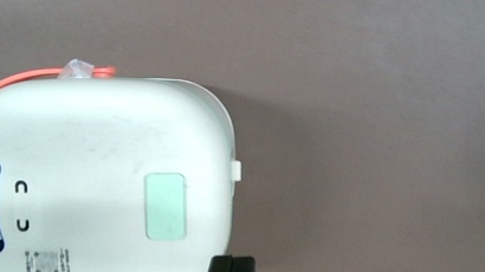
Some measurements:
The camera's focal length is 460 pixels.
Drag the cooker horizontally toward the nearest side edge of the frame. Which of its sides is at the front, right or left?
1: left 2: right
1: left
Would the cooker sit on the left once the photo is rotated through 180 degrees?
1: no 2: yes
1: no
